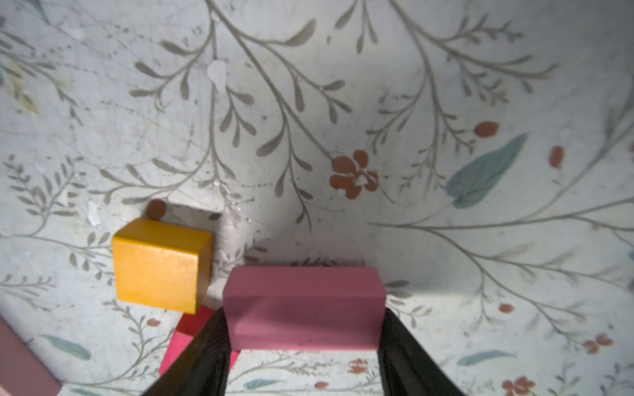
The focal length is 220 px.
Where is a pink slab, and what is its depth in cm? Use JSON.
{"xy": [296, 308], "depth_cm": 8.4}
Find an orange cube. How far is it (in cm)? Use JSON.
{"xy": [161, 253], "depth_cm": 8.0}
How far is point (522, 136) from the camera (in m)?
0.081
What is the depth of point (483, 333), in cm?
11.5
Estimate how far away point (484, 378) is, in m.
0.128
